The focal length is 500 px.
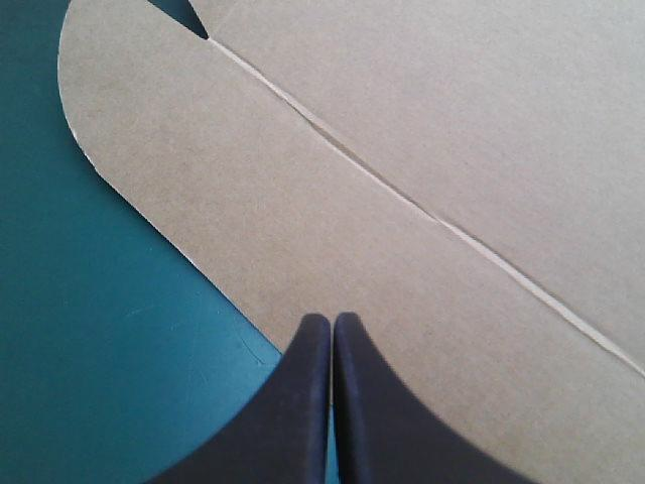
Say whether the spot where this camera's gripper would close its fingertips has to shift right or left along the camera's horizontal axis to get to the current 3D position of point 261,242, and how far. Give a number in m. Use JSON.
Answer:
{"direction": "left", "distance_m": 0.034}

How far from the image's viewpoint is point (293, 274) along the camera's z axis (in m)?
0.262

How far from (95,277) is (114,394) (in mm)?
61

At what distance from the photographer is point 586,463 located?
0.223 metres

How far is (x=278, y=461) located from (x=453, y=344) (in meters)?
0.197

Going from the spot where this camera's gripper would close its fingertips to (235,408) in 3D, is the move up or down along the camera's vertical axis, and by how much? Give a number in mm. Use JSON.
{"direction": "down", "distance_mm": 57}

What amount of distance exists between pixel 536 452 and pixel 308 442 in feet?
0.652

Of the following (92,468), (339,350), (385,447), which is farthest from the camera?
(92,468)

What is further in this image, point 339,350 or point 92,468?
point 92,468

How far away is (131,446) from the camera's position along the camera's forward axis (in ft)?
0.752

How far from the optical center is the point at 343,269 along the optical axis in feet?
0.862

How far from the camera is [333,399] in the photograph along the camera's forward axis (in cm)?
10.6

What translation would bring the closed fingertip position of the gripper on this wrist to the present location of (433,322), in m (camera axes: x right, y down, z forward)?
(0.055, 0.020, 0.128)

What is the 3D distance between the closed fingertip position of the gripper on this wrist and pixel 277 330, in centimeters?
13.3

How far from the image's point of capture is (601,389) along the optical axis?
0.235 meters

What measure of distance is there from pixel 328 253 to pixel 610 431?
0.506 ft

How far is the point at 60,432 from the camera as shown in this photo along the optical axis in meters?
0.233

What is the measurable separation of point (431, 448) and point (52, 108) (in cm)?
30.9

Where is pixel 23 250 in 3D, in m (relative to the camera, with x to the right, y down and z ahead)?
(-0.159, 0.017, 0.269)

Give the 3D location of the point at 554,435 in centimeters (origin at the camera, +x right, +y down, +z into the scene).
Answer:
(10.6, 9.8, 22.8)

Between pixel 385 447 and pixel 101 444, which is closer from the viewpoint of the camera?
pixel 385 447

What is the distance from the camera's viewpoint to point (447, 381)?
0.783ft

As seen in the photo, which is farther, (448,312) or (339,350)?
(448,312)

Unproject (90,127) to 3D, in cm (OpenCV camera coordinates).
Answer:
(-13.8, -5.4, 29.9)

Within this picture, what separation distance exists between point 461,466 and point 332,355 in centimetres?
4.1

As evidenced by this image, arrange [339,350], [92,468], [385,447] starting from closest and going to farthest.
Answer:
1. [385,447]
2. [339,350]
3. [92,468]

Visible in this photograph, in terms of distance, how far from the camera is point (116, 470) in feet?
0.738
